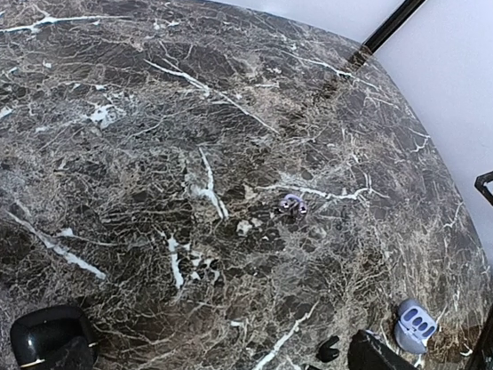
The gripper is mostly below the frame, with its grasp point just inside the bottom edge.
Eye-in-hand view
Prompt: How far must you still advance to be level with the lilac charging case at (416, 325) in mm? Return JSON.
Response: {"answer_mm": 124}

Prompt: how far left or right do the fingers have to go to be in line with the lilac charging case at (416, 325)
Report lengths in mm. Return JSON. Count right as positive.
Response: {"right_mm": 222}

